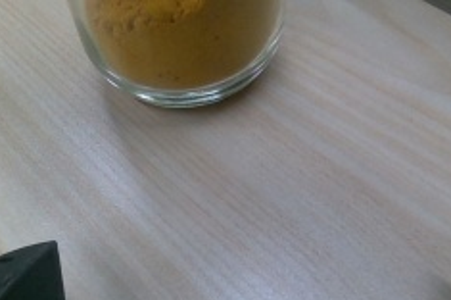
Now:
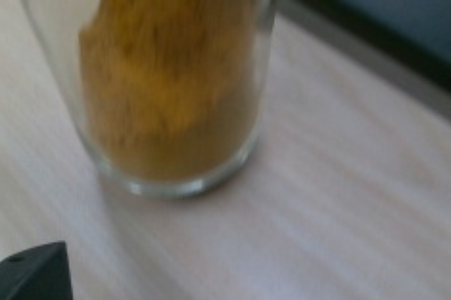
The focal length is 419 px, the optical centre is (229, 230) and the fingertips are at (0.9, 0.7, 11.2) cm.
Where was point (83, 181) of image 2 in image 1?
[86, 97]
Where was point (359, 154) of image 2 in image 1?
[390, 68]
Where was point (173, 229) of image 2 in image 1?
[187, 143]
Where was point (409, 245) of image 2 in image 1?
[450, 158]
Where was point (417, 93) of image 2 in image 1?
out of view
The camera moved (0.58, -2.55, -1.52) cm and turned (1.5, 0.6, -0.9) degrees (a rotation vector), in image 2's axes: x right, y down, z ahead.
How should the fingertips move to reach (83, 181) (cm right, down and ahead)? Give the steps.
Same point in image 1: (86, 97)
Lens distortion: small
Without the rotation = (86, 97) rotated by (-1.5, -0.6, 0.9) degrees = (84, 106)
Parallax in y = 106 - 181 = -75 px
Pixels from centre = 106 - 230 = -124 px
Depth = (focal length × move down - pixels from centre × move ahead) / parallax = (419 × (-2.55) - (-124) × (-1.52)) / (-75) = (-1068.45 - 188.48) / (-75) = -1256.93 / (-75) = 16.8 cm
Right of the camera = (x - centre x) × depth / focal length = (83 - 229) × 16.8 / 419 = -5.9 cm
Down from the camera = (y - centre y) × depth / focal length = (181 - 230) × 16.8 / 419 = -2.0 cm
From the fingertips = (right, down, depth) - fingertips = (-5.9, -2.0, 16.8) - (0.9, 0.7, 11.2) = (-6.8, -2.7, 5.6) cm
Between the fingers? no
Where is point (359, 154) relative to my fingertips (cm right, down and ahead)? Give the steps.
Same point in image 1: (390, 68)
Lens distortion: small
Without the rotation = (390, 68) rotated by (-1.5, -0.6, 0.9) degrees = (386, 84)
Parallax in y = 84 - 154 = -70 px
Pixels from centre = 84 - 230 = -146 px
Depth = (focal length × move down - pixels from centre × move ahead) / parallax = (419 × (-2.55) - (-146) × (-1.52)) / (-70) = (-1068.45 - 221.92) / (-70) = -1290.37 / (-70) = 18.4 cm
Right of the camera = (x - centre x) × depth / focal length = (359 - 229) × 18.4 / 419 = 5.7 cm
Down from the camera = (y - centre y) × depth / focal length = (154 - 230) × 18.4 / 419 = -3.3 cm
From the fingertips = (right, down, depth) - fingertips = (5.7, -3.3, 18.4) - (0.9, 0.7, 11.2) = (4.8, -4.0, 7.2) cm
Between the fingers? no
